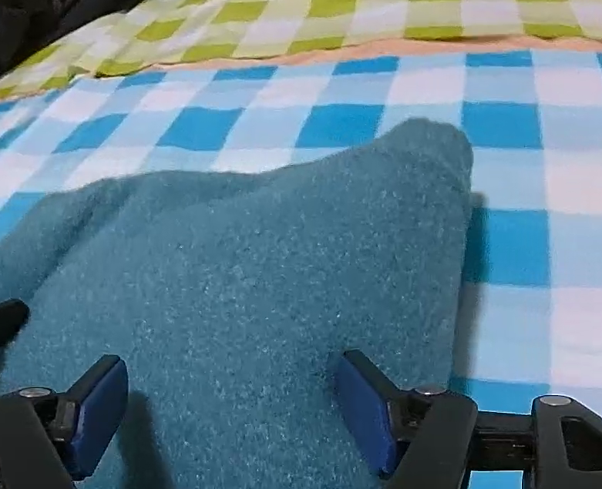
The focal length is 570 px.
- the spot at pixel [418, 96] z distance from camera: 40.2 cm
- the spot at pixel [555, 96] observed depth: 36.9 cm
- measured distance the spot at pixel [266, 308] to the spot at pixel [366, 39]: 40.0 cm
- nearest pick (the spot at pixel [576, 293], the spot at pixel [366, 39]): The spot at pixel [576, 293]
- point-to-point distance the spot at pixel [555, 96]–the spot at pixel [585, 5]: 18.4 cm
